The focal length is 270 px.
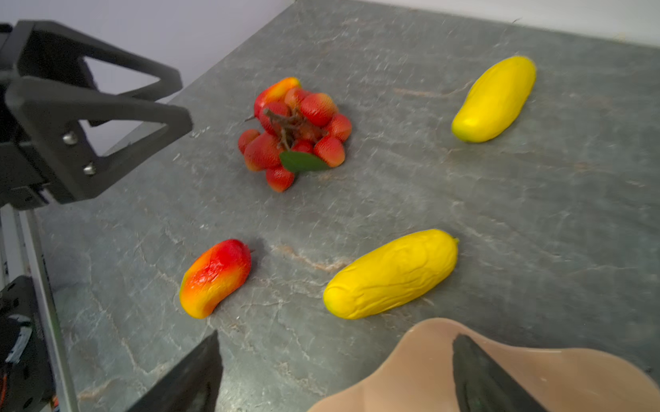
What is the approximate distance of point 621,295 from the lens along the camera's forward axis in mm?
208

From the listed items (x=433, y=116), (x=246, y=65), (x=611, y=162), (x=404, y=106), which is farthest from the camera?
(x=246, y=65)

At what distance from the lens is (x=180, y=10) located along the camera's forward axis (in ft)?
1.813

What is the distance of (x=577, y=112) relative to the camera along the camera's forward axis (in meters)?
0.295

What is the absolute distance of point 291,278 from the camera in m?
0.289

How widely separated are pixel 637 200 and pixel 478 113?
156 mm

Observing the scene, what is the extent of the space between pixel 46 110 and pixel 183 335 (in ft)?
0.759

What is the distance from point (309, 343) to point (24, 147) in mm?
234

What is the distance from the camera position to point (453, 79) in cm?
37.1

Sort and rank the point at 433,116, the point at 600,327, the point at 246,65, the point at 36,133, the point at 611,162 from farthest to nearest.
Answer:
the point at 246,65 → the point at 433,116 → the point at 611,162 → the point at 600,327 → the point at 36,133

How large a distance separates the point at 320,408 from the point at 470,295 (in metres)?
0.153

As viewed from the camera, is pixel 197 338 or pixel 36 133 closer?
pixel 36 133

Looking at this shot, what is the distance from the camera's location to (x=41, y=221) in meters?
0.461

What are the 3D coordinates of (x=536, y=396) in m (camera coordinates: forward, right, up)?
(0.167, 0.128, -0.111)

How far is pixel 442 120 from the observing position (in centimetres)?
34.1

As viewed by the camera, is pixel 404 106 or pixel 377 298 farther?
pixel 404 106

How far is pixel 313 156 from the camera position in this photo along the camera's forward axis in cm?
32.1

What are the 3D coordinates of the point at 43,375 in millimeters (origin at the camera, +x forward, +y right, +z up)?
(305, -314, -174)

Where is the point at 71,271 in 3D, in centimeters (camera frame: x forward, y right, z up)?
(38.3, -36.0, -8.5)

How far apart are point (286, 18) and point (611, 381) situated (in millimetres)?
716

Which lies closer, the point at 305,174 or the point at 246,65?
the point at 305,174

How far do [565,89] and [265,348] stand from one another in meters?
0.435

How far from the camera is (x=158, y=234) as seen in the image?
1.229ft
